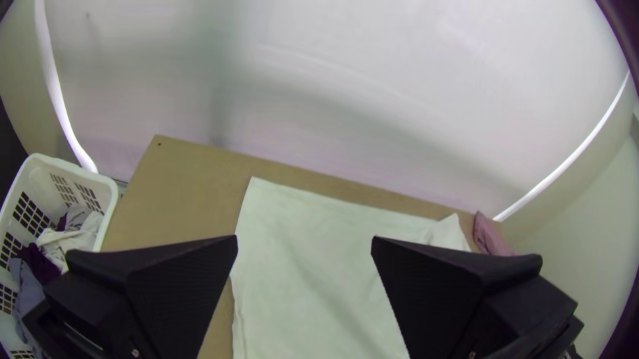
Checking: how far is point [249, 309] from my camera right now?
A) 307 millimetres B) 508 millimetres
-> A)
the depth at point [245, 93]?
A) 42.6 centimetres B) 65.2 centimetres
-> A)
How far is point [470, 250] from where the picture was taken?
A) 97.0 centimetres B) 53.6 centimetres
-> B)
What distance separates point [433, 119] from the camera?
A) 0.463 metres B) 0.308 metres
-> A)
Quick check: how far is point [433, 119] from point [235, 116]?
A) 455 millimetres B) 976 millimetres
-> A)
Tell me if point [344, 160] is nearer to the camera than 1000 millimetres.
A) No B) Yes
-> B)
